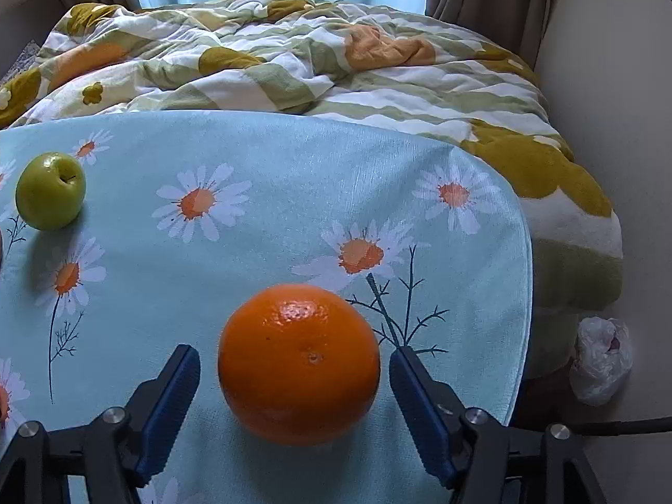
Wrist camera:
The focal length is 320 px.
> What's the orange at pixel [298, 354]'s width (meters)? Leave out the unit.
0.054
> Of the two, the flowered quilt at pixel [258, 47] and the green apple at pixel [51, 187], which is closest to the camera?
green apple
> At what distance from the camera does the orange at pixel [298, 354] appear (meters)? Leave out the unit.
0.093
